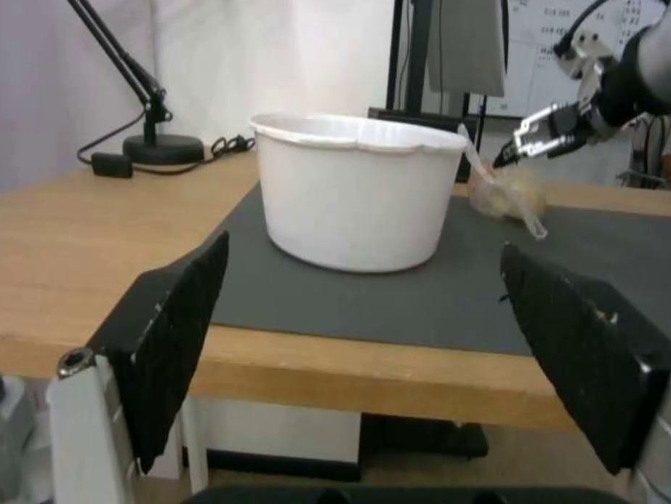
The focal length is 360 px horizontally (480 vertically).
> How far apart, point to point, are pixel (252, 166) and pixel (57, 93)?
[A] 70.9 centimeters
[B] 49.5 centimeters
B
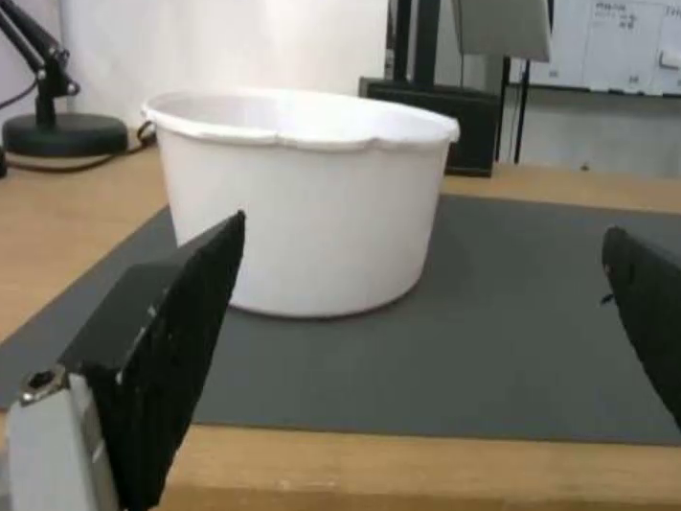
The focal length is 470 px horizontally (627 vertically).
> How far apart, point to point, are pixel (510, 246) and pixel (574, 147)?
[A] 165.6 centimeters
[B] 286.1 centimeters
B
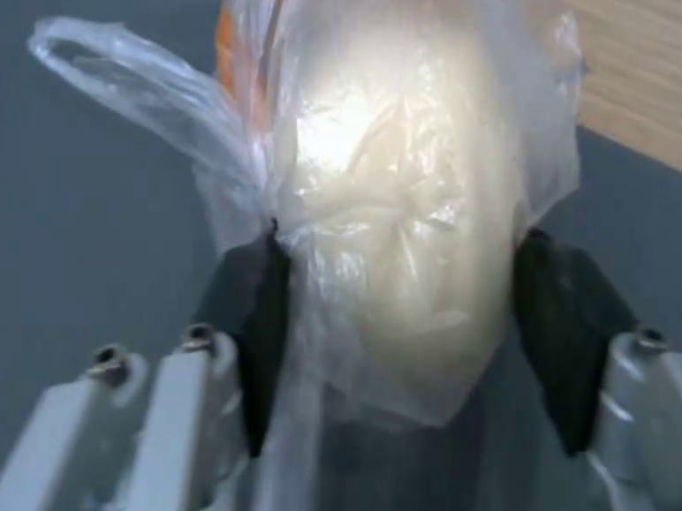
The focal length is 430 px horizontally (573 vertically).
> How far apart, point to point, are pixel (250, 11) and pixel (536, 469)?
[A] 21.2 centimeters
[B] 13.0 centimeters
B
